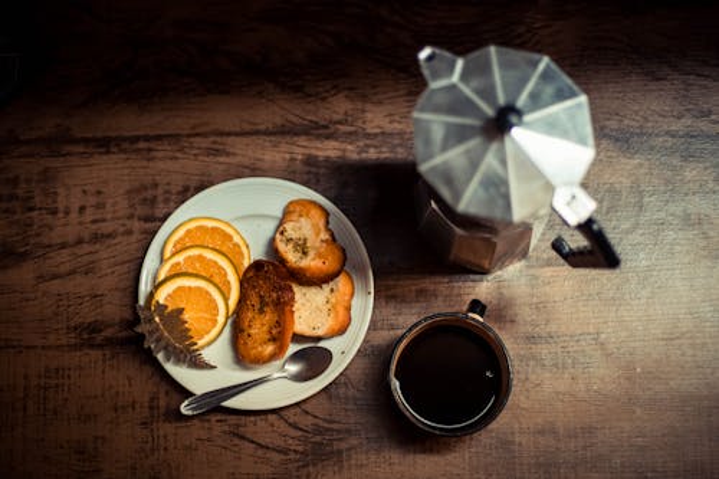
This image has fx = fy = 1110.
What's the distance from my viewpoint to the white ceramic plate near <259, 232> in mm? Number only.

903

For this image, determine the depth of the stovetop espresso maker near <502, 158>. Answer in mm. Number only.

767

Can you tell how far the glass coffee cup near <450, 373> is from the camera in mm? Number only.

868

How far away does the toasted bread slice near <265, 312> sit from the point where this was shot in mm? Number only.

874

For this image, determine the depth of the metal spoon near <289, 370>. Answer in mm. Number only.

876

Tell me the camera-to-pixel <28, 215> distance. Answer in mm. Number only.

918

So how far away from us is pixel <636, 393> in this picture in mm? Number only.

894

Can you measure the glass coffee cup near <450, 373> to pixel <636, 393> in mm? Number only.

155

